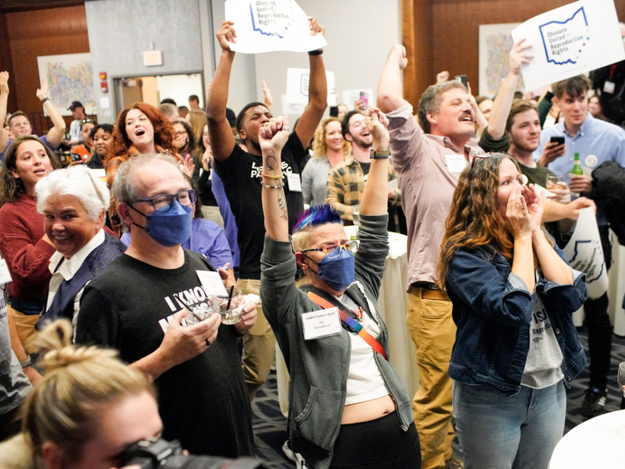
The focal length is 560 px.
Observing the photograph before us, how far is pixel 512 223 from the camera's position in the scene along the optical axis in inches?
71.8

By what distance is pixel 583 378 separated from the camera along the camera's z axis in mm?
3651

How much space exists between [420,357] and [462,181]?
3.20 feet

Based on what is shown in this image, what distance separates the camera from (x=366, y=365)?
176 cm

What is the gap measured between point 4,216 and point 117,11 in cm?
807

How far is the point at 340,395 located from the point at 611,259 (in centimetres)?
308

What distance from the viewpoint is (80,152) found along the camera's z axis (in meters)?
6.28

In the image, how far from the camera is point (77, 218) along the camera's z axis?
1794mm

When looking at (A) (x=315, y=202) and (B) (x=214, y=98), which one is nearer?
(B) (x=214, y=98)

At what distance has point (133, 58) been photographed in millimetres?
9669

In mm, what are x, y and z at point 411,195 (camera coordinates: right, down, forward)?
(452, -177, 2568)

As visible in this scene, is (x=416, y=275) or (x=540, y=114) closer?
(x=416, y=275)

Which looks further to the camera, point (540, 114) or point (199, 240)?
point (540, 114)

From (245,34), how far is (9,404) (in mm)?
1743

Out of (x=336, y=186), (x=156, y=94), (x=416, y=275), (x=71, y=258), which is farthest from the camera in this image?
(x=156, y=94)

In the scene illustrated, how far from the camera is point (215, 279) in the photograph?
1627mm

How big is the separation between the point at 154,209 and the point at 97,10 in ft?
31.3

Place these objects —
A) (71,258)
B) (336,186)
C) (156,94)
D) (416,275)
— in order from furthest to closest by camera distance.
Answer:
(156,94) > (336,186) > (416,275) > (71,258)

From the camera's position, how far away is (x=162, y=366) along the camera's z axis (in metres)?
1.36

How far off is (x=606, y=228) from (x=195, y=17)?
7710 mm

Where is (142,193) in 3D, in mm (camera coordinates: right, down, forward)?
(-459, -110, 1516)

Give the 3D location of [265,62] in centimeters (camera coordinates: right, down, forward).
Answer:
(-73, -269, 878)

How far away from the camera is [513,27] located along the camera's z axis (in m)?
8.91
